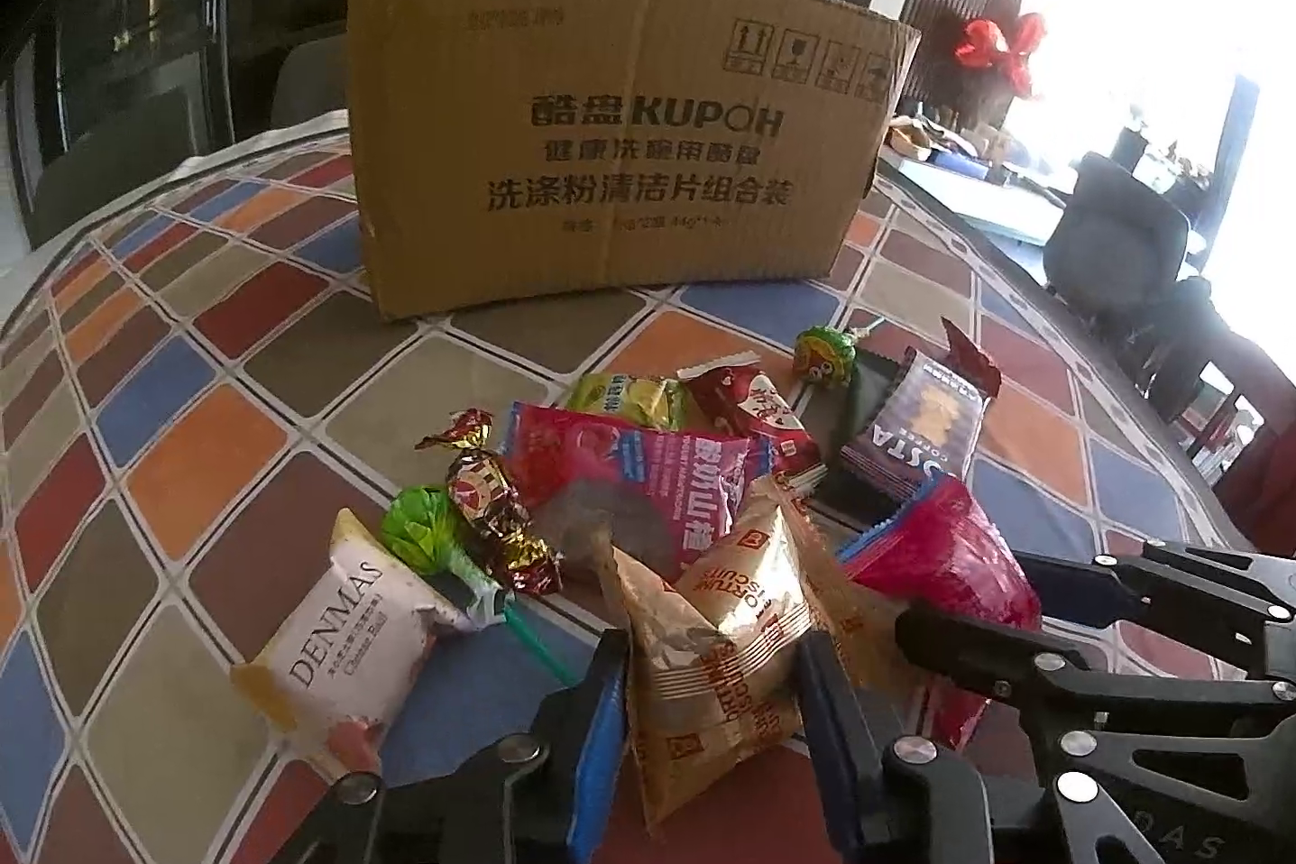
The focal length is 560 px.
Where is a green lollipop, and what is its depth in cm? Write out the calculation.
Location: (826, 353)
Endpoints: (836, 328), (844, 385)
Size in the image = √((844 − 836)² + (385 − 328)²) = 58 px
Real size ≈ 2.3 cm
Distance = focal length × real size ÷ size in the image = 560 × 2.3 ÷ 58 = 22.2 cm
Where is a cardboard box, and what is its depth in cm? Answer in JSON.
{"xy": [623, 155], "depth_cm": 17.9}
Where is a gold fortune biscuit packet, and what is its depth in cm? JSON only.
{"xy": [730, 631], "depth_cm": 10.3}
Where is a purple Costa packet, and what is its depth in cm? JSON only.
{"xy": [912, 433], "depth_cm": 19.0}
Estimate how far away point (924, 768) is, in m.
0.070
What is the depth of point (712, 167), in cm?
19.7
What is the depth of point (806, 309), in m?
0.261
